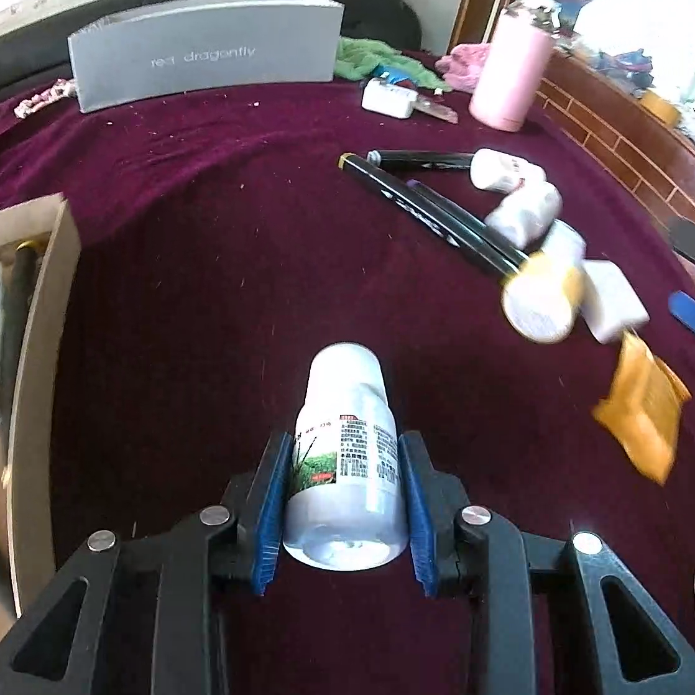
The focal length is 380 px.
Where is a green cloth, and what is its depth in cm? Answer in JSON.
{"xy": [359, 57], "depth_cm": 37.6}
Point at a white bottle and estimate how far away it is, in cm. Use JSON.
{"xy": [345, 512], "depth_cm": 8.6}
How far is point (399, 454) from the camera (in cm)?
10.9
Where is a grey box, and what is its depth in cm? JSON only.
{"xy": [217, 40], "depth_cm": 26.5}
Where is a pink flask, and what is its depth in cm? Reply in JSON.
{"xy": [521, 49], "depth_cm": 26.4}
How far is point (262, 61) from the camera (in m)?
0.30
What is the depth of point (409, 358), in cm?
17.3
